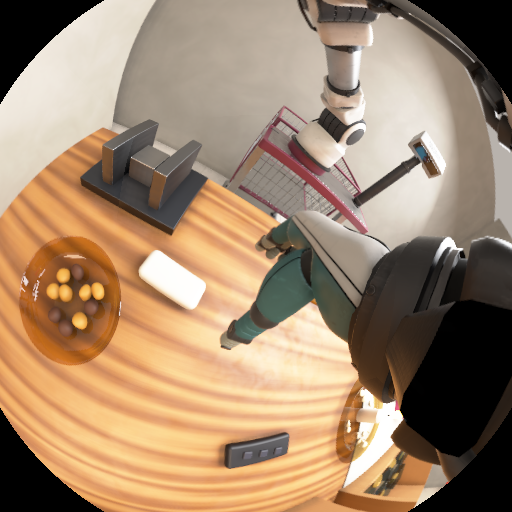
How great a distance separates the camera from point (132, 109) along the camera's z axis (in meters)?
1.004

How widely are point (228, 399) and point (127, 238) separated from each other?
329 millimetres

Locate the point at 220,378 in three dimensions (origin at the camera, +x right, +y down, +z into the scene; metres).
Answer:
(-0.059, 0.205, 0.248)

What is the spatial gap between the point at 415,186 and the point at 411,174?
157mm

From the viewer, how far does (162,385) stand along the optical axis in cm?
19.4

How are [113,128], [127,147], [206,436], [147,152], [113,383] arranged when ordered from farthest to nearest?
[113,128], [147,152], [127,147], [206,436], [113,383]

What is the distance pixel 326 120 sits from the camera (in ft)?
1.273

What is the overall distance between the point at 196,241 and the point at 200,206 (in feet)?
0.305

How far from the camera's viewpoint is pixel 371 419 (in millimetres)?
301

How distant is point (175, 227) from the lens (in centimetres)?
30.2

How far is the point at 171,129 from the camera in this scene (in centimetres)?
122.0

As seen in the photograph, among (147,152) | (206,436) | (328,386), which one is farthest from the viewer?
(328,386)

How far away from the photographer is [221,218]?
15.72 inches

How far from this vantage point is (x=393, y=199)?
1.377 m

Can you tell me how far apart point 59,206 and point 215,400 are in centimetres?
45.5

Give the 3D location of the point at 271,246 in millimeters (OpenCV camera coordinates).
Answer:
(16, -10, 190)

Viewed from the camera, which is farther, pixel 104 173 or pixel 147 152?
pixel 147 152

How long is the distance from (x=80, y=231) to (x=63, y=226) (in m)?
0.043

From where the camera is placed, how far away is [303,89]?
85.1cm

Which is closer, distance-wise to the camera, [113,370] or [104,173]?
[113,370]

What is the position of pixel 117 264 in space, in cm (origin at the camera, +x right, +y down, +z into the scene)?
(-22.6, 1.4, 23.2)

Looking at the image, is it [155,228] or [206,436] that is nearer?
[206,436]

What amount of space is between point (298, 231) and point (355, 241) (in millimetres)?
48
